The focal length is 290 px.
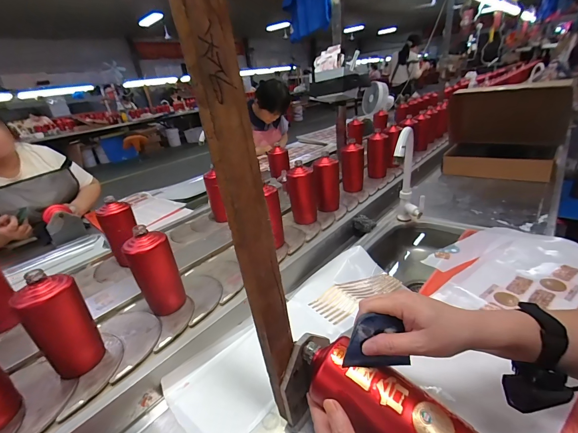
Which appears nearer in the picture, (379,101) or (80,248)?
(80,248)

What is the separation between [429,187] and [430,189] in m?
0.015

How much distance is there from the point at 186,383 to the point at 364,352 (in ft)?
1.163

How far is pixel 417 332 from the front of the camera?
0.993 ft

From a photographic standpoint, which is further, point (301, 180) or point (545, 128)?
point (545, 128)

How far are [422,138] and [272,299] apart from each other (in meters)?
1.520

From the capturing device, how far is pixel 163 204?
1214 millimetres

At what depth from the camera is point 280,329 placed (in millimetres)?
349

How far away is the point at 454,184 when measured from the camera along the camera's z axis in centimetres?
115.4

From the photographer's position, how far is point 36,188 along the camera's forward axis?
1.112 m

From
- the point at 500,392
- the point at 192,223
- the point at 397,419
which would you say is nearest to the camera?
the point at 397,419

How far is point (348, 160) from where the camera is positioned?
1092 mm

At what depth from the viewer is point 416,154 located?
1421mm

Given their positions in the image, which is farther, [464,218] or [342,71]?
[342,71]

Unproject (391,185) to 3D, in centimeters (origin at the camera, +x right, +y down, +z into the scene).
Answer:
(39.7, -11.9, 111.6)

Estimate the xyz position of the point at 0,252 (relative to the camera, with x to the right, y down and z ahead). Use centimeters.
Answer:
(-107.9, 13.5, 108.1)

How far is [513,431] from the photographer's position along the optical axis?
1.180 ft

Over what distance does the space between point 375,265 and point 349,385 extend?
1.507 ft

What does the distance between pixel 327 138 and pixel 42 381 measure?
73.83 inches

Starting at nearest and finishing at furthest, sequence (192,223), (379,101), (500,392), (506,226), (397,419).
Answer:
(397,419)
(500,392)
(506,226)
(192,223)
(379,101)

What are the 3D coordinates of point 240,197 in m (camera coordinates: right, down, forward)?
(-0.045, -0.018, 0.269)

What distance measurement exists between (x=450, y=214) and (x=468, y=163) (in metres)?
0.386

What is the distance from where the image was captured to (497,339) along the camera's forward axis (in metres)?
0.298
